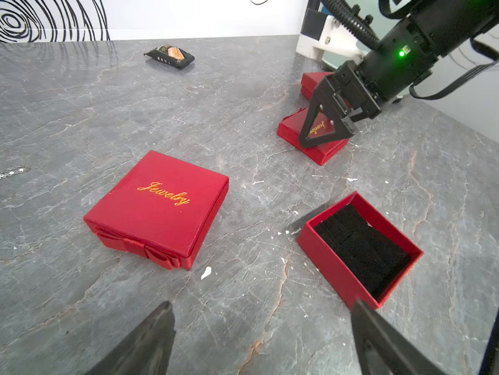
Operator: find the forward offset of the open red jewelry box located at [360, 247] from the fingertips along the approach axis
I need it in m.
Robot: 0.101 meters.
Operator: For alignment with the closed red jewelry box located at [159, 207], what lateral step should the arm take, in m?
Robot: Left 0.085 meters.
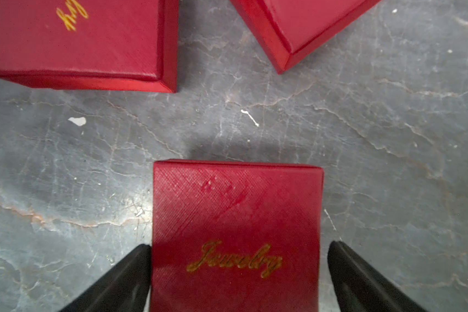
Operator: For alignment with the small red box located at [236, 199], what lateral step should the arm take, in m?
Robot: Left 0.003 meters.
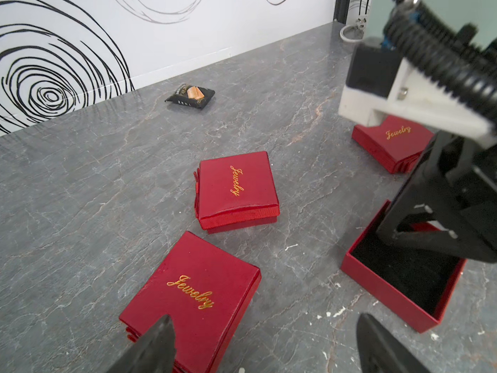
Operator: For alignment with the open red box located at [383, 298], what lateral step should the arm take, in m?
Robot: Right 0.107 meters.
